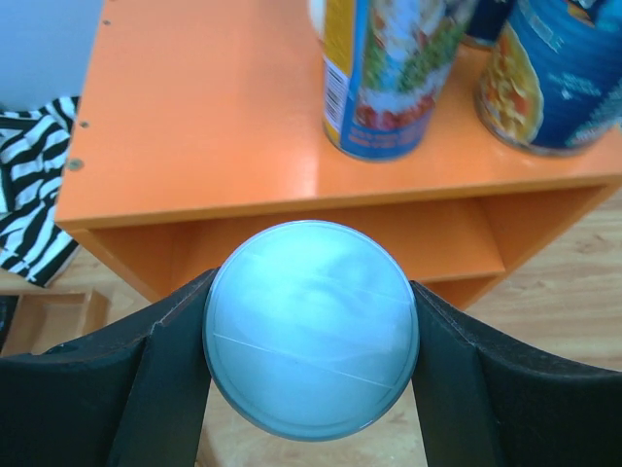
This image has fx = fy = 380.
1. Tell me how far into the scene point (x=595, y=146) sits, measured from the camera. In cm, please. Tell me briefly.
The estimated depth of point (x=595, y=146) from the camera is 23.7 centimeters.
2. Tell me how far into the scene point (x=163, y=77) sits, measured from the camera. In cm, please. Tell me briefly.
The estimated depth of point (x=163, y=77) from the camera is 25.7 centimeters.
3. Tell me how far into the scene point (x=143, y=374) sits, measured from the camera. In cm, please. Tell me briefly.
The estimated depth of point (x=143, y=374) from the camera is 7.9 centimeters.
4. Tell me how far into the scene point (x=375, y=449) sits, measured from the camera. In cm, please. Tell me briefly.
The estimated depth of point (x=375, y=449) from the camera is 46.1 centimeters.
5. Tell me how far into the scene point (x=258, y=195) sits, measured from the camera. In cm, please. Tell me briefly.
The estimated depth of point (x=258, y=195) from the camera is 21.7 centimeters.
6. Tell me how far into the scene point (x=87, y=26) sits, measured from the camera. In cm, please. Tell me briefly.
The estimated depth of point (x=87, y=26) from the camera is 54.8 centimeters.
